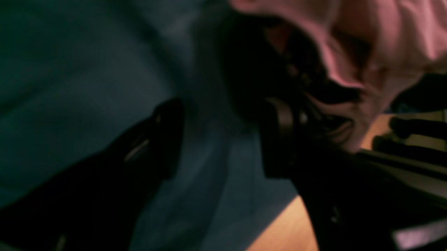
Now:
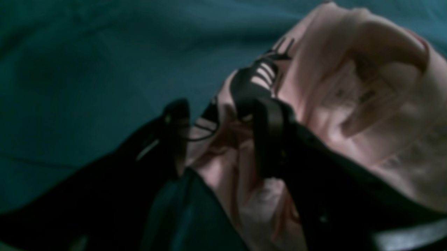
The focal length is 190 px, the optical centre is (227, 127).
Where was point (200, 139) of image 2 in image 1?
moved
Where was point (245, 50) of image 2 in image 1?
out of view
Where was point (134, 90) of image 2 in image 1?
out of view
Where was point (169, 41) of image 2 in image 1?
out of view
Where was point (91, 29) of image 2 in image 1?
out of view
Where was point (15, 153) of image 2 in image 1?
out of view
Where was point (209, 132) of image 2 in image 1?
moved
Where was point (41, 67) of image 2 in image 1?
out of view
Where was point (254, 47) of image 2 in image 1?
out of view
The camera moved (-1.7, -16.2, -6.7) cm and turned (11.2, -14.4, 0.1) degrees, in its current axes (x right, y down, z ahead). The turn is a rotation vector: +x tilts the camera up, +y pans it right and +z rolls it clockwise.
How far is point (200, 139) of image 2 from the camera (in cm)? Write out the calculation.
Match in image 1: it moved, so can't triangulate
Depth ≈ 12.2 cm
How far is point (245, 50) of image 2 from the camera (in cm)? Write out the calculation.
Match in image 1: out of view, so can't triangulate
Depth ≈ 17.7 cm
